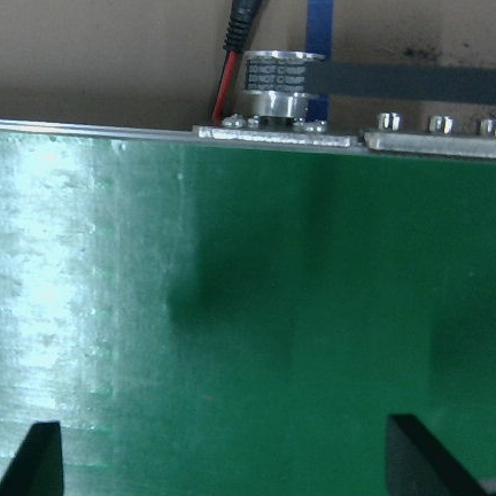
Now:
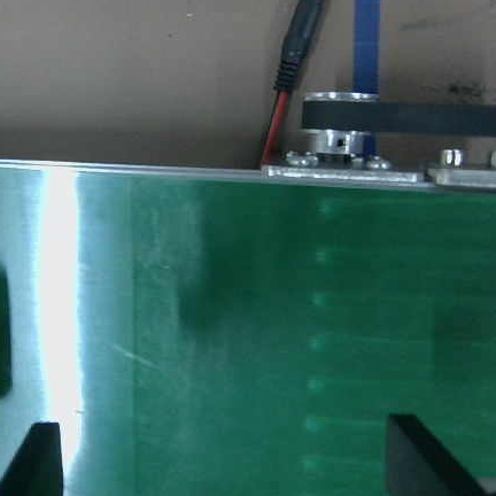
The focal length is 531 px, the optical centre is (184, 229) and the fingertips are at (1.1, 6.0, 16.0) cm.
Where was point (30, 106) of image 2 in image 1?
out of view
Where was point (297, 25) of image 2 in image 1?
out of view
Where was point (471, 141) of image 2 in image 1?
[424, 107]
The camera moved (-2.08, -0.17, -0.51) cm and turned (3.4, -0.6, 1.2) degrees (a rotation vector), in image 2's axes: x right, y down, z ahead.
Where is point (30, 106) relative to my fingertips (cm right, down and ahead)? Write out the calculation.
In image 1: out of view, so can't triangulate
Estimated depth ≈ 24.8 cm
Right of the camera = (x − centre x) × depth / focal length = (30 − 184) × 24.8 / 531 = -7.2 cm
Down from the camera = (y − centre y) × depth / focal length = (106 − 229) × 24.8 / 531 = -5.7 cm
From the fingertips = (right, down, depth) − fingertips = (-7.2, -5.7, 24.8) − (1.1, 6.0, 16.0) = (-8.3, -11.7, 8.8) cm
Between the fingers? no
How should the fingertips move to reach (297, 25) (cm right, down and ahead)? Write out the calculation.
In image 1: out of view, so can't triangulate
Estimated depth ≈ 21.3 cm
Right of the camera = (x − centre x) × depth / focal length = (297 − 184) × 21.3 / 531 = 4.5 cm
Down from the camera = (y − centre y) × depth / focal length = (25 − 229) × 21.3 / 531 = -8.2 cm
From the fingertips = (right, down, depth) − fingertips = (4.5, -8.2, 21.3) − (1.1, 6.0, 16.0) = (3.4, -14.2, 5.3) cm
Between the fingers? no
